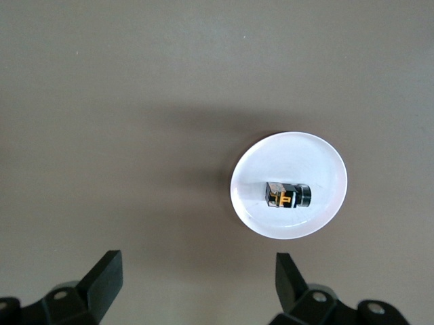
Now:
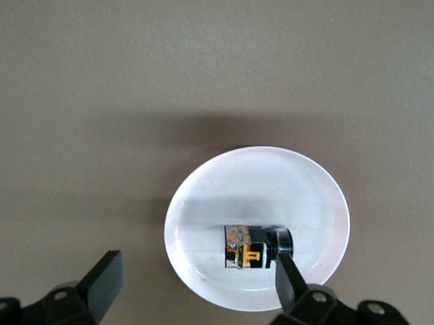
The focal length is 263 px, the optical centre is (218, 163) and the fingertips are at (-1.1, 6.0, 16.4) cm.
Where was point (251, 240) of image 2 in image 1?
[285, 189]
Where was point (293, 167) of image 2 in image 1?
[314, 146]
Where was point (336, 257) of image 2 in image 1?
[336, 206]
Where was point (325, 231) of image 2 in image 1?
[330, 190]
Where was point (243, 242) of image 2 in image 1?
[280, 190]
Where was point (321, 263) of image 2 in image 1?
[326, 210]
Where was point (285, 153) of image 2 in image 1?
[310, 137]
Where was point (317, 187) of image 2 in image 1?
[328, 161]
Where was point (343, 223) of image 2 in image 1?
[343, 184]
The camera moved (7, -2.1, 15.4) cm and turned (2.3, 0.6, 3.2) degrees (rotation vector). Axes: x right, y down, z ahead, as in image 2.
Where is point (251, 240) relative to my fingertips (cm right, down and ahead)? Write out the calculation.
In image 1: (285, 189)
Lens distortion: small
With the camera's turn undone = (285, 189) rotated by (-2.3, -0.6, -3.2) degrees = (284, 196)
Parallax in y = 196 - 240 = -44 px
Pixels from centre = 196 - 163 = 33 px
Depth = (focal length * move down - pixels from centre * move ahead) / parallax = (263 * (-2.1) - 33 * 15.4) / (-44) = (-552.3 - 508.2) / (-44) = -1060.5 / (-44) = 24.1 cm
Right of the camera = (x - centre x) * depth / focal length = (251 - 218) * 24.1 / 263 = 3.0 cm
Down from the camera = (y - centre y) * depth / focal length = (240 - 163) * 24.1 / 263 = 7.1 cm
From the fingertips = (right, down, depth) - fingertips = (3.0, 7.1, 24.1) - (-1.1, 6.0, 16.4) = (4.1, 1.1, 7.7) cm
Would the fingertips close on that exact spot? no
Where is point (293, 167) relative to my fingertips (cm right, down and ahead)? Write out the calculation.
In image 1: (314, 146)
Lens distortion: small
With the camera's turn undone = (314, 146) rotated by (-2.3, -0.6, -3.2) degrees = (310, 151)
Parallax in x = 310 - 293 = 17 px
Pixels from centre = 310 - 218 = 92 px
Depth = (focal length * move right - pixels from centre * move ahead) / parallax = (263 * 7 - 92 * 15.4) / 17 = (1841 - 1416.8) / 17 = 424.2 / 17 = 25.0 cm
Right of the camera = (x - centre x) * depth / focal length = (293 - 218) * 25.0 / 263 = 7.1 cm
Down from the camera = (y - centre y) * depth / focal length = (167 - 163) * 25.0 / 263 = 0.4 cm
From the fingertips = (right, down, depth) - fingertips = (7.1, 0.4, 25.0) - (-1.1, 6.0, 16.4) = (8.2, -5.6, 8.6) cm
Would the fingertips close on that exact spot? no
